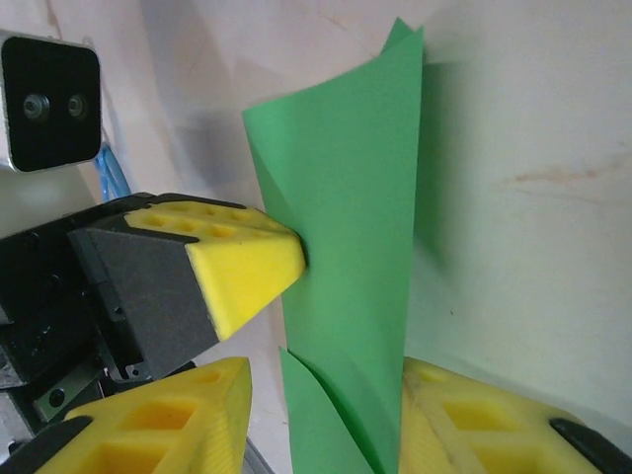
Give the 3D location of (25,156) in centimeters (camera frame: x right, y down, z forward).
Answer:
(-9.5, -2.7, 12.7)

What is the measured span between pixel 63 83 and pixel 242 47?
64mm

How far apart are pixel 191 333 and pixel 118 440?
6.9 cm

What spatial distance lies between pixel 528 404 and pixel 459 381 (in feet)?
0.041

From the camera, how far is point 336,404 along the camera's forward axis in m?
0.154

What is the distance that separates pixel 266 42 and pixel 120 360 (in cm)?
12.5

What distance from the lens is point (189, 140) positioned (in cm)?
21.8

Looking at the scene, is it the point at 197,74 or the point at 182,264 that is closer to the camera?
the point at 182,264

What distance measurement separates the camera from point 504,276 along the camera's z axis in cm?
8.1

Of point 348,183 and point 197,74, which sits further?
point 197,74

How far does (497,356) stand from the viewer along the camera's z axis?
0.289ft

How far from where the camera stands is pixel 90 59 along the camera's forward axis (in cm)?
14.4

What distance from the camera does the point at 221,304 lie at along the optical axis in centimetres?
12.2

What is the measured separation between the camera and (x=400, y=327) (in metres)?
0.104

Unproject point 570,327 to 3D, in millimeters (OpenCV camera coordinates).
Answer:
(49, 17, 73)

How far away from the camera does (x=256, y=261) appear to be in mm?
127

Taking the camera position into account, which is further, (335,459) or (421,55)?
(335,459)
